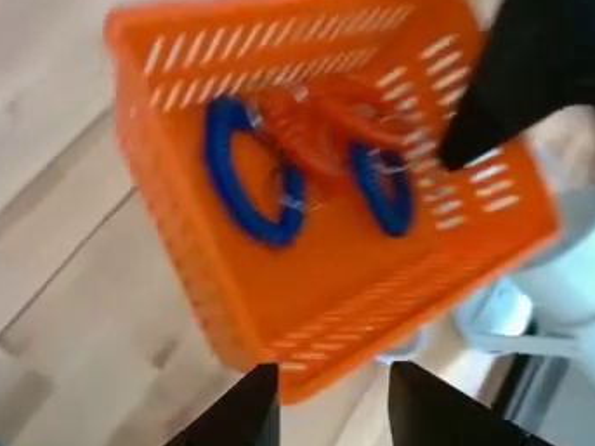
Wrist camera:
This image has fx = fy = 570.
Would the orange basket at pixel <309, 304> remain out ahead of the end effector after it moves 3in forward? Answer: Yep
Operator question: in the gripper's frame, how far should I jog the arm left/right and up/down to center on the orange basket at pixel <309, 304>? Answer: Left by 0.2in, down by 1.2in
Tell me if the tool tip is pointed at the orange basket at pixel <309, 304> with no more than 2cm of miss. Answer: Nope
